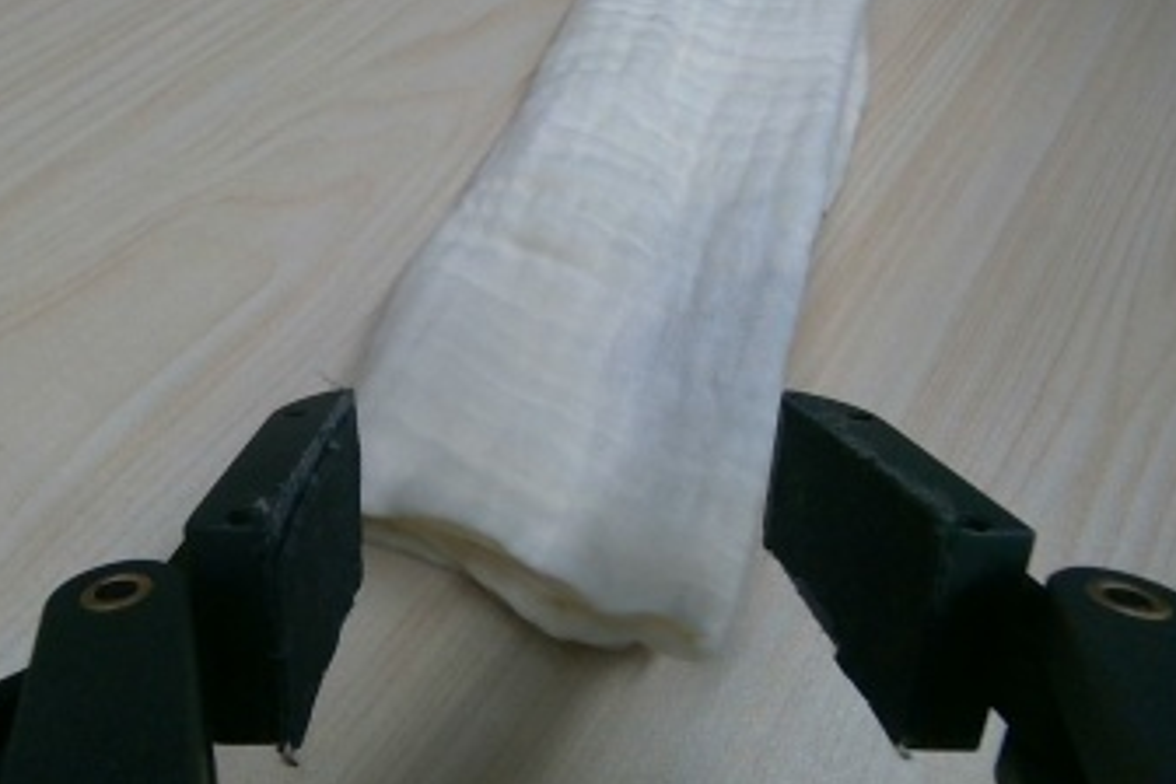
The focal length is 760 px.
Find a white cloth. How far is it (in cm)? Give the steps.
Position in the image: (568, 386)
Endpoints: (431, 241), (792, 327)
Size in the image = √((792 - 431)² + (327 - 241)²) = 371 px
True size ≈ 8.3 cm
Depth = focal length · true size / size in the image = 760 · 8.3 / 371 = 17.0 cm
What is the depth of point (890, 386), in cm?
16.3
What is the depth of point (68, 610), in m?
0.06
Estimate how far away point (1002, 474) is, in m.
0.16
